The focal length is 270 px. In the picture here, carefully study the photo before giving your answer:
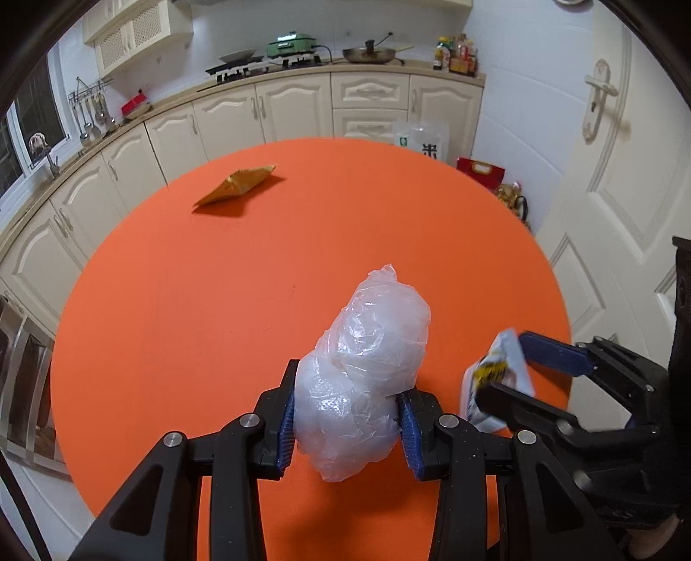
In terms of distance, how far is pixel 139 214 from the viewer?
36.6 cm

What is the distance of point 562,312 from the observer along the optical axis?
0.188 metres

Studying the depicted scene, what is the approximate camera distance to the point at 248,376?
196mm

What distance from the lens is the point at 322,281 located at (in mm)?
248

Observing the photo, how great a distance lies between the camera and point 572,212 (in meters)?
0.514

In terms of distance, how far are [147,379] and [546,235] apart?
3.178 feet

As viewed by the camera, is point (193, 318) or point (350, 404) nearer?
point (350, 404)

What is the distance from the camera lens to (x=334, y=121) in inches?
54.21

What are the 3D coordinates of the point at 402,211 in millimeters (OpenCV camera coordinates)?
(66, -101, 302)

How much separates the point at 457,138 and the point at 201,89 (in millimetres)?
1711

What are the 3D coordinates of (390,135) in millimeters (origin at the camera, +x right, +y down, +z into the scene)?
(274, -982, 1419)

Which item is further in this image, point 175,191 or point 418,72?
point 418,72

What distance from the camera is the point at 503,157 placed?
3.493 feet

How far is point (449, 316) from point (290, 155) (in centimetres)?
38.8

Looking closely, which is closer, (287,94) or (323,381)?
(323,381)

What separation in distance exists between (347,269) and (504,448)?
0.679 ft

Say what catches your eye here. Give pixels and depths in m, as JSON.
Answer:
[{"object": "crumpled golden-brown wrapper", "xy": [236, 188], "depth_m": 0.339}, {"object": "round orange bench", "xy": [259, 281], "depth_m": 0.252}]

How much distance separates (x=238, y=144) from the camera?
1.502 m
